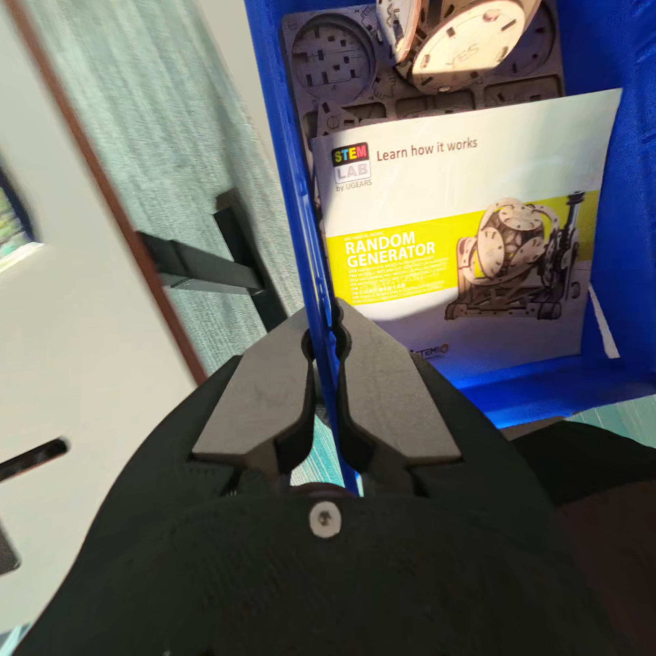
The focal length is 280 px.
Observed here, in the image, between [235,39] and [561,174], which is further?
[235,39]

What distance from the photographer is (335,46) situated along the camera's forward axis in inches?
6.46

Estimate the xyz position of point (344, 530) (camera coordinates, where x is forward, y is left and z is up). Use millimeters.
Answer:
(49, -3, -36)

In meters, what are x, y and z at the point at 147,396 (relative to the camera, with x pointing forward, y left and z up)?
(0.277, 0.182, -0.069)

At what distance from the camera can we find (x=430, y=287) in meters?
0.180

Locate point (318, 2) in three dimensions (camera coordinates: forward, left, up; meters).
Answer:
(0.159, 0.005, 0.188)

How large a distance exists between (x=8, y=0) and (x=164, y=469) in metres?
0.463

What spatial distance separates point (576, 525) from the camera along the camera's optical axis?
219mm

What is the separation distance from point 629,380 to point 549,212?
0.400 feet

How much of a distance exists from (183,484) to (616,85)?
283 millimetres

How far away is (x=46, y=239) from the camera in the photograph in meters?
0.266

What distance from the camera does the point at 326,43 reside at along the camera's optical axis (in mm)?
163

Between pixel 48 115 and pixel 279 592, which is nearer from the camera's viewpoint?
pixel 279 592

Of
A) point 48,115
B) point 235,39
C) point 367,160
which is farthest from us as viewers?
point 235,39

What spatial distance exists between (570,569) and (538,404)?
0.162m

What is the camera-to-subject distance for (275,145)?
0.325 feet

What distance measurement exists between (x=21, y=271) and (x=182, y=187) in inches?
35.02

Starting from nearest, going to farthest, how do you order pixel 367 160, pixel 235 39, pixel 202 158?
pixel 367 160
pixel 235 39
pixel 202 158

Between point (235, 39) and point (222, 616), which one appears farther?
point (235, 39)

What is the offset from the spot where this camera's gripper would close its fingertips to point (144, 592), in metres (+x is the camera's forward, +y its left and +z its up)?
(-0.111, 0.028, -0.055)

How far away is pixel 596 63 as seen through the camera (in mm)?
165

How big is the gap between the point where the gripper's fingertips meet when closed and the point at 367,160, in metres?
0.082

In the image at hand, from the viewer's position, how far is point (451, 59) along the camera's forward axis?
0.148m

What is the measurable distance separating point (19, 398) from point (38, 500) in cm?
11.3

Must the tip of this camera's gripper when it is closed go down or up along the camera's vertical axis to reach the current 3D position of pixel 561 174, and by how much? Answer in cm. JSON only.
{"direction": "up", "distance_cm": 8.0}

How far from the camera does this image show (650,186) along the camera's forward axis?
15.7 centimetres

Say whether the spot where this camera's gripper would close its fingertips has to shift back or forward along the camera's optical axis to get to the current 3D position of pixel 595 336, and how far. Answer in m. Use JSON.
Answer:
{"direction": "forward", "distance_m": 0.045}
